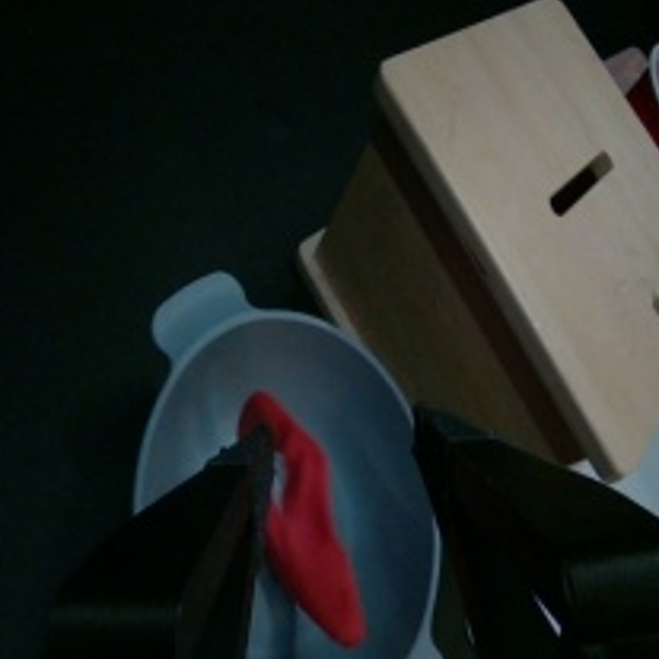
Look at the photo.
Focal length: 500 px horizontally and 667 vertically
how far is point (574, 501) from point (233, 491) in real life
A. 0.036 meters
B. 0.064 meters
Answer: B
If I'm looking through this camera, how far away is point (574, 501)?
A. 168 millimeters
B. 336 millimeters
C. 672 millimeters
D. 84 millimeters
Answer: D
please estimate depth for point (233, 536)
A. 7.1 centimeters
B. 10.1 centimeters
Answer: B
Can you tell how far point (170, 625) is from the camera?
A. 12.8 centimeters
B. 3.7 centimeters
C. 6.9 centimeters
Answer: C
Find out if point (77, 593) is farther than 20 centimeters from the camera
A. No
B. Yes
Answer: A
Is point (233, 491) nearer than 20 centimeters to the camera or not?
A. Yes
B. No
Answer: A
